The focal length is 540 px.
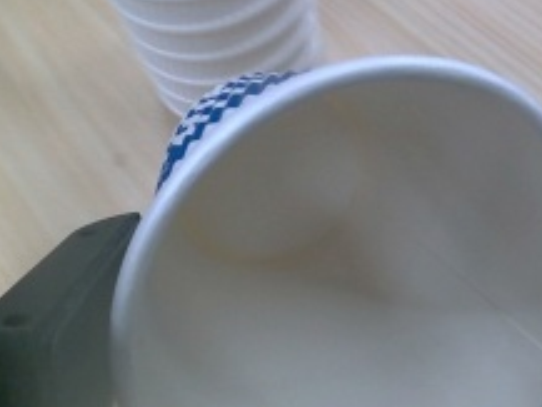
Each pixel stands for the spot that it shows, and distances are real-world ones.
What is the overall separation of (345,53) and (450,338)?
17.2 centimetres

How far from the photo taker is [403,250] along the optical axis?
130mm

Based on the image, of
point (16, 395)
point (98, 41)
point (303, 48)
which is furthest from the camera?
point (98, 41)

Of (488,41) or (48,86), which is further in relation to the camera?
(48,86)

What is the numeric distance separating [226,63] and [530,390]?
155mm

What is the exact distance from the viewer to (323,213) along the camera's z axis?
0.515ft

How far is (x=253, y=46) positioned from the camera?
0.200 m

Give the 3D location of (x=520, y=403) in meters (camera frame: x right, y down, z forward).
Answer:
(0.043, 0.035, 0.091)

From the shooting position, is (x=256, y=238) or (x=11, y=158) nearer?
(x=256, y=238)

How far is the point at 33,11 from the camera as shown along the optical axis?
294mm

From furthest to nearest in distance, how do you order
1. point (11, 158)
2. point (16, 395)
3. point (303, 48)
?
point (11, 158) → point (303, 48) → point (16, 395)

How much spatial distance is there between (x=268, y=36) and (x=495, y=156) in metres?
0.130

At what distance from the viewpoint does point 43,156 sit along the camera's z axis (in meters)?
0.251

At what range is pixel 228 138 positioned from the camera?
0.222 feet

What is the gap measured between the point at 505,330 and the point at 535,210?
0.024 m

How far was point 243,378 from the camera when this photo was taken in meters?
0.105

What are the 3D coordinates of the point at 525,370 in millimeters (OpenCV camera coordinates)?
(45, 30, 92)

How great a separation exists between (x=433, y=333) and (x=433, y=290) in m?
0.010

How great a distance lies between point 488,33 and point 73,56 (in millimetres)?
199

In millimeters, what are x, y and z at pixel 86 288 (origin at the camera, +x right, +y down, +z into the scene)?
(-24, 11, 73)

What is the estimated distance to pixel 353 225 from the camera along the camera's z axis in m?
0.150

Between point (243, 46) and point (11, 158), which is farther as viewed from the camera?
point (11, 158)

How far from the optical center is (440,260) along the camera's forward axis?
117 mm
